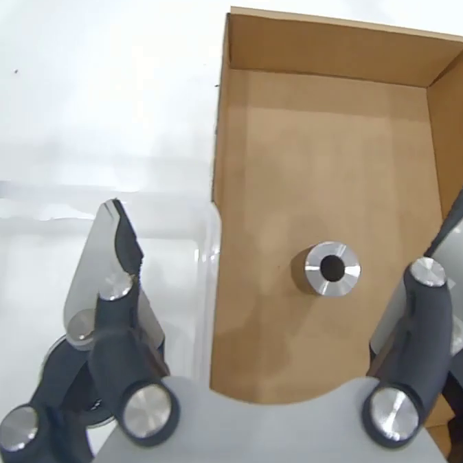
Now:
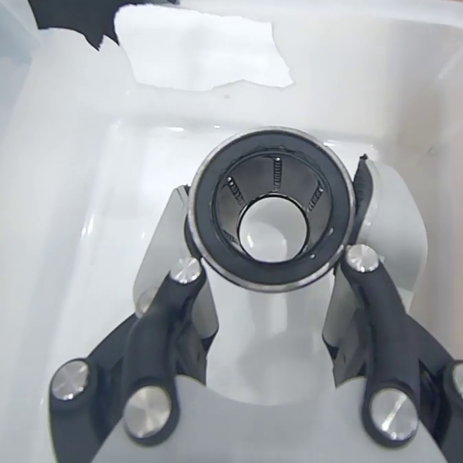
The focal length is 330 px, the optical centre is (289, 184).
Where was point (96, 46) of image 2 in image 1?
out of view
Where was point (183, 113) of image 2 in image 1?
[35, 227]
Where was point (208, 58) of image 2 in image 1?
[33, 212]
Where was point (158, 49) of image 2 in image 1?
out of view
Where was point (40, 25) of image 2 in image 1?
out of view
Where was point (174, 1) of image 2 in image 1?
out of view
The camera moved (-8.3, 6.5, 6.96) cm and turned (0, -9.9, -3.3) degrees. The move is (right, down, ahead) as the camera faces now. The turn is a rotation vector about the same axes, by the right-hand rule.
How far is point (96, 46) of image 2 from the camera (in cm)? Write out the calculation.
Match in image 1: out of view, so can't triangulate
Estimated depth ≈ 14.0 cm
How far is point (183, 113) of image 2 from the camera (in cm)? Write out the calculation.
Match in image 1: (35, 227)
Lens distortion: too large to triangulate
Estimated depth ≈ 19.6 cm
